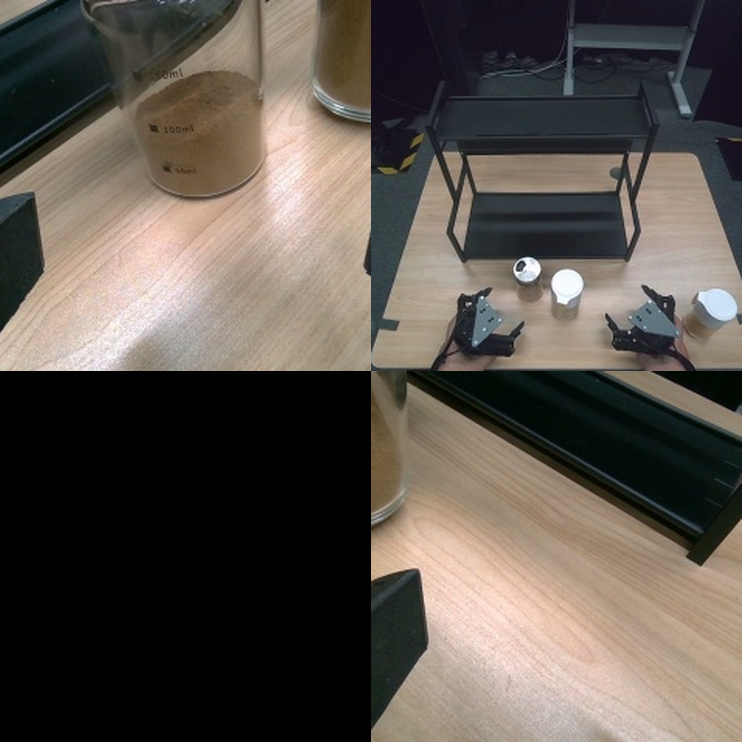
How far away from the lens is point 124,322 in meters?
0.110

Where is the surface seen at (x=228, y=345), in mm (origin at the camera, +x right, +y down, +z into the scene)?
(13, 48, 100)

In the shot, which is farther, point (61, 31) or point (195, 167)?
point (61, 31)

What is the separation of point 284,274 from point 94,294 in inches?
2.62

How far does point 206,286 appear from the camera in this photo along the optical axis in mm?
114

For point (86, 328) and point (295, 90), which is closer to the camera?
point (86, 328)

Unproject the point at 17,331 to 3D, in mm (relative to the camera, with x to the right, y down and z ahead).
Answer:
(-59, 51, 114)

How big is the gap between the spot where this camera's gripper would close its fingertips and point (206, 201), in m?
0.026

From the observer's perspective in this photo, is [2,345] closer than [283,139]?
Yes

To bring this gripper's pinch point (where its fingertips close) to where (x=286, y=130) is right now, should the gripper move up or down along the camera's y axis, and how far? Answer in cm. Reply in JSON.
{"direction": "up", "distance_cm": 3.2}

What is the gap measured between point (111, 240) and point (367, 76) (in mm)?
122

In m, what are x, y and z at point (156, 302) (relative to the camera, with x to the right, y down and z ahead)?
(-0.010, 0.040, 0.113)

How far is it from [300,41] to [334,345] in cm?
17.9

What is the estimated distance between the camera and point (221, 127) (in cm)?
11.7

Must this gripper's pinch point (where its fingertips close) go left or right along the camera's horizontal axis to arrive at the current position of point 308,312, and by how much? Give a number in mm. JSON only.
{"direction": "right", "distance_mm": 33}

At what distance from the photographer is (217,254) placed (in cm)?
12.2

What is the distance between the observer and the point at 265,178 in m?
0.141

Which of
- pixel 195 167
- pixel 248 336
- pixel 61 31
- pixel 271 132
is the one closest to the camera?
pixel 248 336

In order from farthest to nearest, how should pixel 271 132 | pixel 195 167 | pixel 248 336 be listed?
pixel 271 132, pixel 195 167, pixel 248 336

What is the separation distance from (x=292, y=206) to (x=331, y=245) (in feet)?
0.066

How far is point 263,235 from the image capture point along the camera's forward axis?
124 mm

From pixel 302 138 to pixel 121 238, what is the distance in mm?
91

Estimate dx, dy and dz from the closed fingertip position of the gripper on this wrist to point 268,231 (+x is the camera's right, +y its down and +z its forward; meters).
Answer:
(0.026, 0.010, 0.012)

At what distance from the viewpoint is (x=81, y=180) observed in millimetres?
161

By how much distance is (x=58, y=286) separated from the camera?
0.123 m

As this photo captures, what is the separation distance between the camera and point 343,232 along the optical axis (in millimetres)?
119

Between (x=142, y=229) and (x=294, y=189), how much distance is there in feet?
0.205
